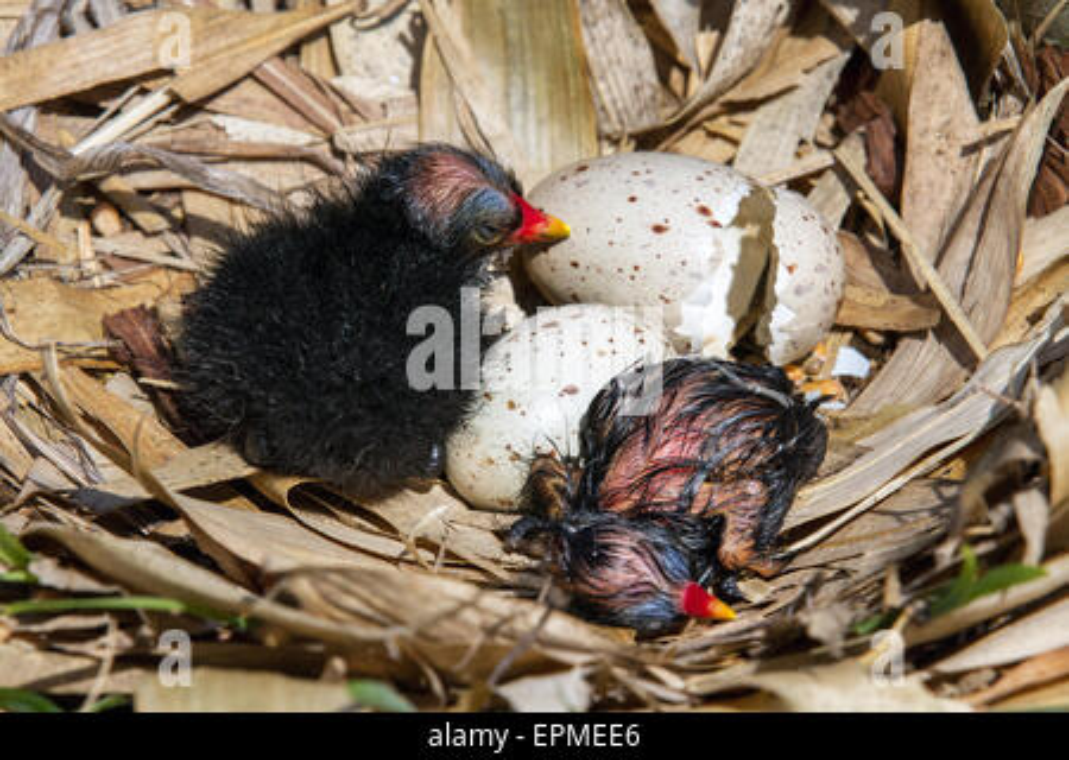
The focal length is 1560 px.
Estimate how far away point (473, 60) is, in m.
0.262
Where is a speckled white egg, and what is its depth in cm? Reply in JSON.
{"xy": [685, 248], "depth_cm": 22.7}
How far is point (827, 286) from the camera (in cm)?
23.2
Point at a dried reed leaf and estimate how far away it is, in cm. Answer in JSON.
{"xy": [191, 583], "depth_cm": 18.0}
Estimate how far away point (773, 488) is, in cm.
21.0
